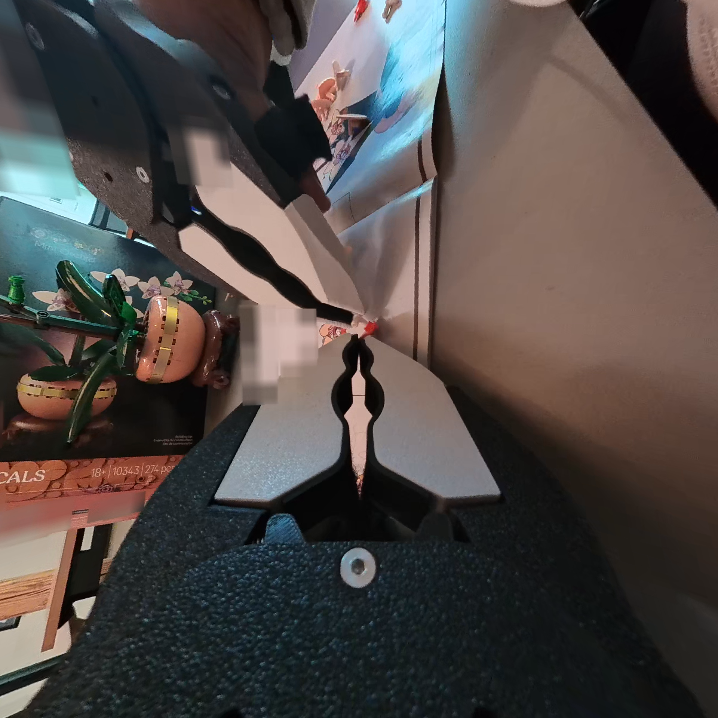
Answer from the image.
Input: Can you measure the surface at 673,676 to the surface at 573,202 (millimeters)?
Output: Around 109 mm.
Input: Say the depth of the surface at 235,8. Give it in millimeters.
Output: Around 115 mm.
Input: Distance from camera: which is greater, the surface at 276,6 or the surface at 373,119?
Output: The surface at 373,119.
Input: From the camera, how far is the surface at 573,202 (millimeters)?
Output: Around 94 mm.
